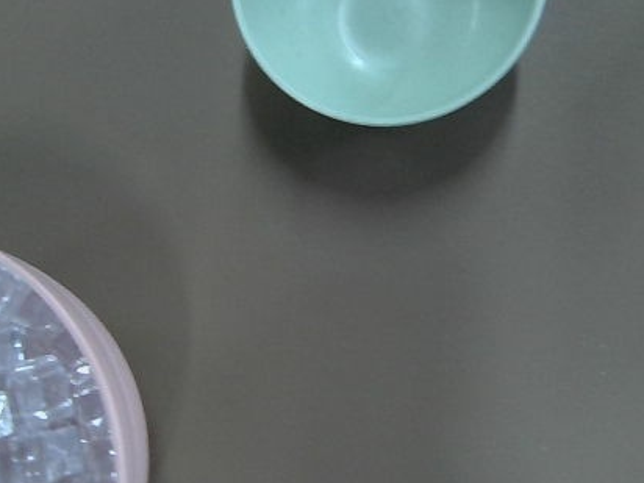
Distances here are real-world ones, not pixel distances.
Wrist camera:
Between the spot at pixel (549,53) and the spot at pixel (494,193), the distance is 7.3 cm.
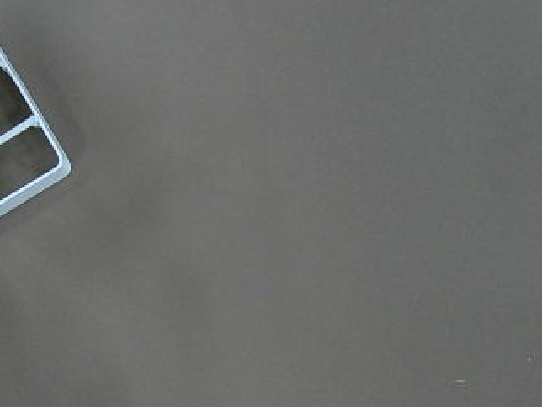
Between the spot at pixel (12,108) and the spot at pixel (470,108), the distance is 21.8 cm.
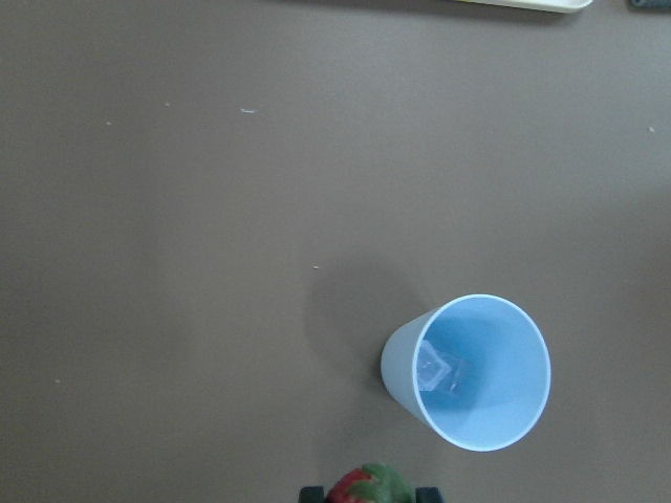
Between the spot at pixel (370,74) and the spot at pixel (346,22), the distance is 4.4 cm.
